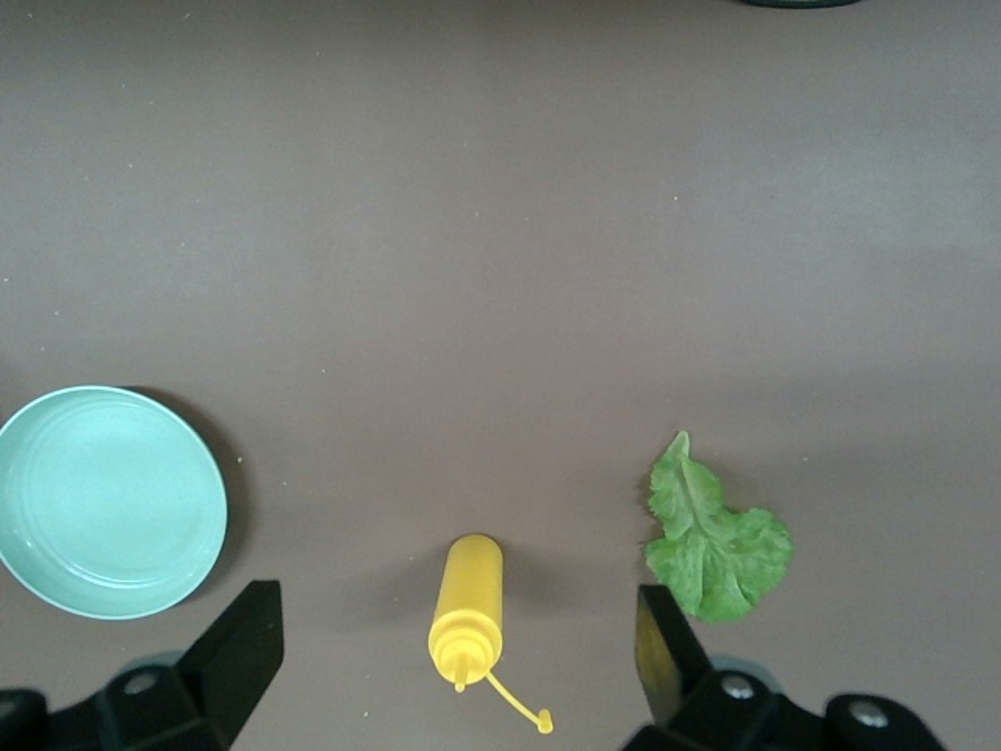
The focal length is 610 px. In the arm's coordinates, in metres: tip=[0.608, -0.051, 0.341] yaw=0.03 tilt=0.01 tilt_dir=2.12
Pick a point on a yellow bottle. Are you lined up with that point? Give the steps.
Yellow bottle: at (463, 640)
Where the gripper would land: (490, 406)
Error right in the image ≈ -0.016 m
Error up in the image ≈ -0.125 m
Image right, in the arm's axes = (cos(yaw), sin(yaw)) = (cos(0.03), sin(0.03)) = (1.000, 0.030)
Image up, in the arm's axes = (-sin(yaw), cos(yaw)) = (-0.030, 1.000)
Move = error right · image right + error up · image up = -0.016 · (1.000, 0.030) + (-0.125) · (-0.030, 1.000) = (-0.012, -0.125) m
Goal = tip + move = (0.608, -0.051) + (-0.012, -0.125) = (0.596, -0.176) m
Distance to move = √((-0.012)² + (-0.125)²) = 0.126 m
Lined up (within 0.02 m)? 0.126 ≥ 0.02, so no
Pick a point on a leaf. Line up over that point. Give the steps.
Leaf: at (717, 556)
Where the gripper would land: (490, 406)
Error right in the image ≈ 0.190 m
Error up in the image ≈ -0.131 m
Image right, in the arm's axes = (cos(yaw), sin(yaw)) = (cos(0.03), sin(0.03)) = (1.000, 0.030)
Image up, in the arm's axes = (-sin(yaw), cos(yaw)) = (-0.030, 1.000)
Move = error right · image right + error up · image up = 0.190 · (1.000, 0.030) + (-0.131) · (-0.030, 1.000) = (0.194, -0.125) m
Goal = tip + move = (0.608, -0.051) + (0.194, -0.125) = (0.802, -0.176) m
Distance to move = √(0.194² + (-0.125)²) = 0.231 m
Lined up before moving (within 0.02 m)? 0.231 ≥ 0.02, so no
